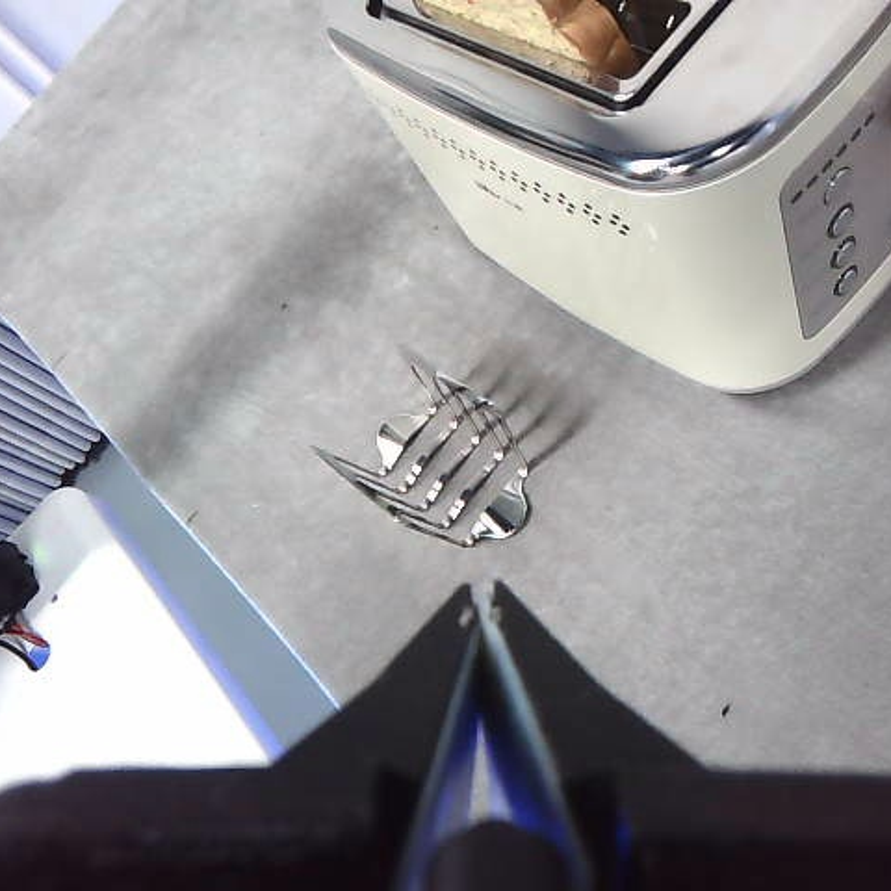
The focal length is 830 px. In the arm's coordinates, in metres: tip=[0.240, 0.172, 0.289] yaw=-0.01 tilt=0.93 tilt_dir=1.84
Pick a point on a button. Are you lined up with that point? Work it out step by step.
Button: at (845, 214)
Where the gripper would land if lowered vertically: (711, 819)
Gap right in the image ≈ 0.089 m
Gap up in the image ≈ 0.199 m
Image right, in the arm's axes = (cos(yaw), sin(yaw)) = (cos(-0.01), sin(-0.01)) = (1.000, -0.010)
Image up, in the arm's axes = (-sin(yaw), cos(yaw)) = (0.010, 1.000)
Move = gap right × image right + gap up × image up = 0.089 × (1.000, -0.010) + 0.199 × (0.010, 1.000) = (0.091, 0.198) m
Goal = tip + move = (0.240, 0.172) + (0.091, 0.198) = (0.331, 0.370) m
Length of the move = √(0.091² + 0.198²) = 0.218 m
Lined up (within 0.02 m)? 0.218 ≥ 0.02, so no
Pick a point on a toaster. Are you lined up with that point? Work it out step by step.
Toaster: at (717, 199)
Where the gripper would land if lowered vertically: (711, 819)
Gap right in the image ≈ 0.043 m
Gap up in the image ≈ 0.173 m
Image right, in the arm's axes = (cos(yaw), sin(yaw)) = (cos(-0.01), sin(-0.01)) = (1.000, -0.010)
Image up, in the arm's axes = (-sin(yaw), cos(yaw)) = (0.010, 1.000)
Move = gap right × image right + gap up × image up = 0.043 × (1.000, -0.010) + 0.173 × (0.010, 1.000) = (0.045, 0.173) m
Goal = tip + move = (0.240, 0.172) + (0.045, 0.173) = (0.285, 0.345) m
Length of the move = √(0.045² + 0.173²) = 0.179 m
Lined up (within 0.02 m)? 0.179 ≥ 0.02, so no
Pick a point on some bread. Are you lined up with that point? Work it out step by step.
Bread: at (572, 38)
Where the gripper would land if lowered vertically: (711, 819)
Gap right in the image ≈ 0.005 m, after correcting for the viewing angle (in raw pixels, the point is left of the landing spot)
Gap up in the image ≈ 0.236 m
Image right, in the arm's axes = (cos(yaw), sin(yaw)) = (cos(-0.01), sin(-0.01)) = (1.000, -0.010)
Image up, in the arm's axes = (-sin(yaw), cos(yaw)) = (0.010, 1.000)
Move = gap right × image right + gap up × image up = 0.005 × (1.000, -0.010) + 0.236 × (0.010, 1.000) = (0.007, 0.236) m
Goal = tip + move = (0.240, 0.172) + (0.007, 0.236) = (0.247, 0.408) m
Length of the move = √(0.007² + 0.236²) = 0.236 m
Lined up (within 0.02 m)? 0.236 ≥ 0.02, so no
